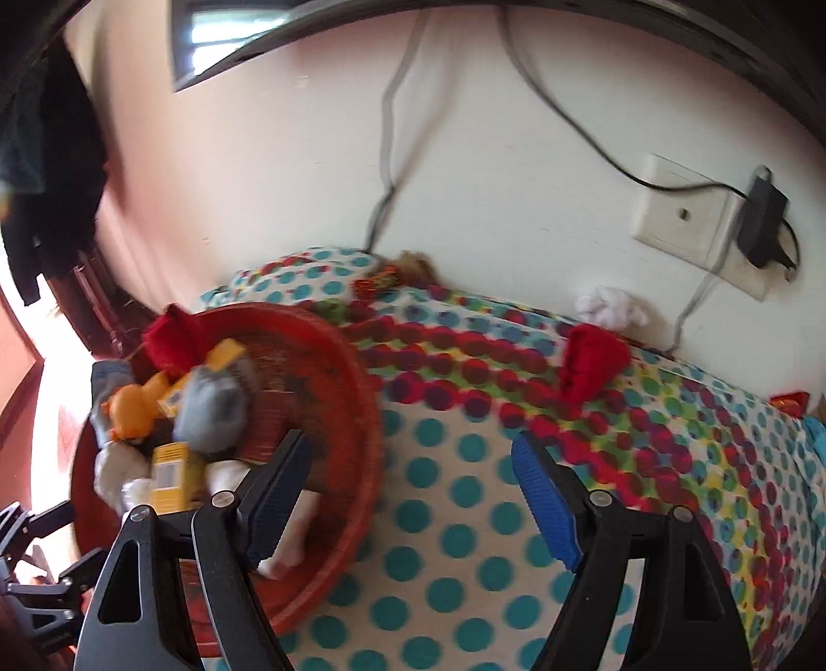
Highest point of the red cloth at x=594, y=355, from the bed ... 6.1 centimetres
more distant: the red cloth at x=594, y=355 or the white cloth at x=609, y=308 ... the white cloth
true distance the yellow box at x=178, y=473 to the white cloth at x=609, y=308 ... 37.5 centimetres
